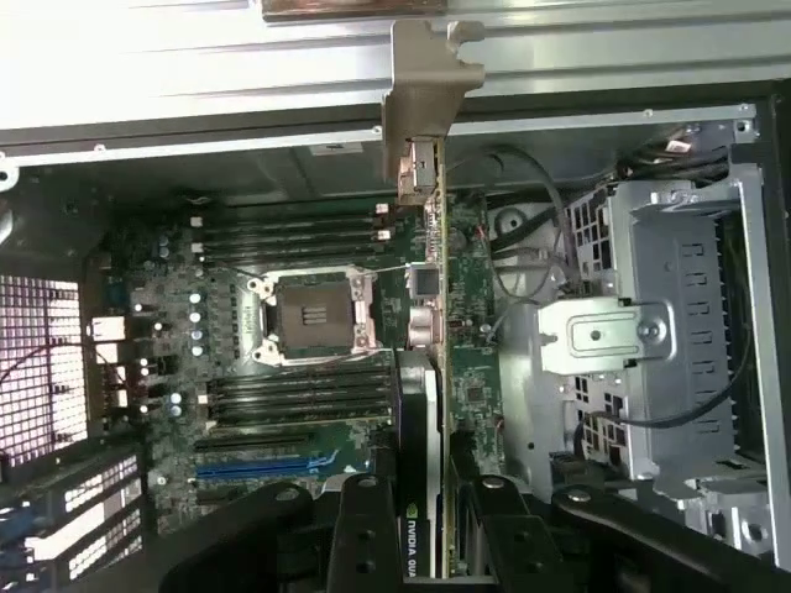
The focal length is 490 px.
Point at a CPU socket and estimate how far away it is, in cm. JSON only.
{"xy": [317, 320], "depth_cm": 38.4}
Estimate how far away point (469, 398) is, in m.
0.385
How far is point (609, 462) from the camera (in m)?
0.340
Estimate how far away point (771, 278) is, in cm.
24.7
